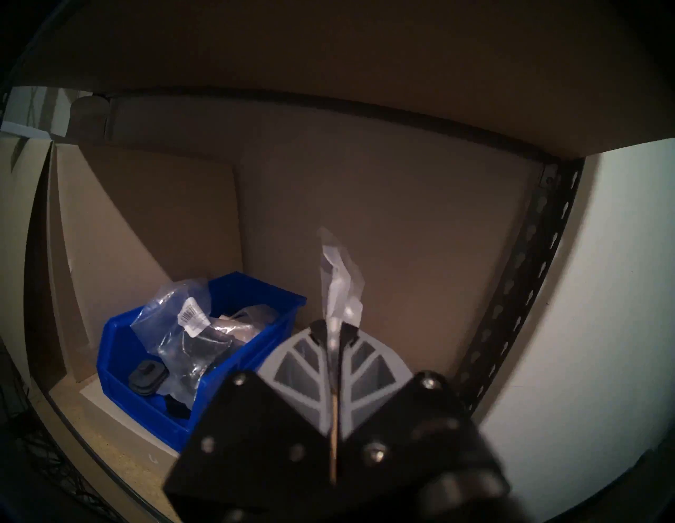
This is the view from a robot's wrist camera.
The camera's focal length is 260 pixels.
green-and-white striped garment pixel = green-and-white striped garment not found
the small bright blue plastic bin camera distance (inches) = 7.1
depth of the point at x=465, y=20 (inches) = 4.1
